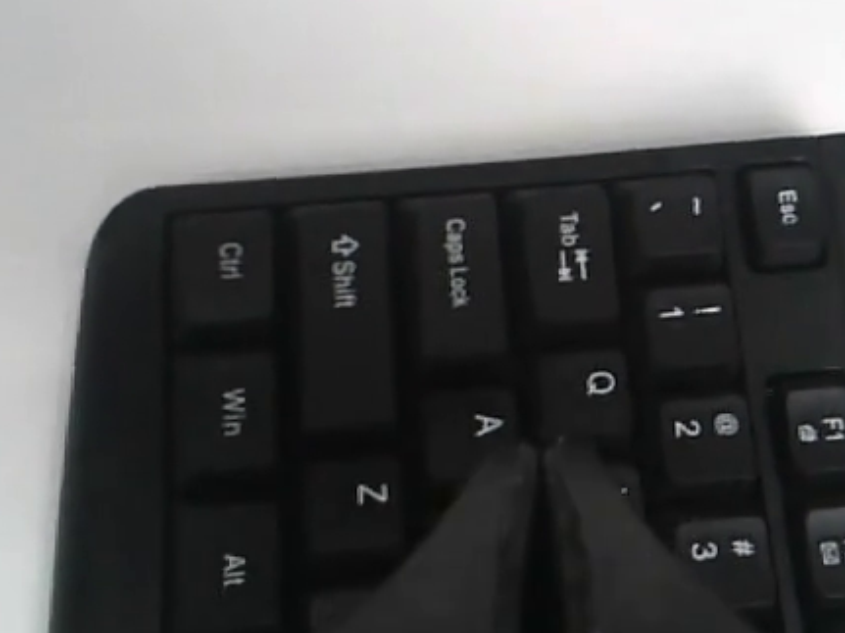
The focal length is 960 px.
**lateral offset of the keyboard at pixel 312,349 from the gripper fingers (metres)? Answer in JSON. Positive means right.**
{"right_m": -0.036}

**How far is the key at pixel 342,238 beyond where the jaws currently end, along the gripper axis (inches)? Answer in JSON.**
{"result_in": 2.1}

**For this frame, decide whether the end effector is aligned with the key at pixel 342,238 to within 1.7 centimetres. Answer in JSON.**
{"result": false}

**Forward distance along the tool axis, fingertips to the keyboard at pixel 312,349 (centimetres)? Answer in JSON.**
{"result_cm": 4.2}

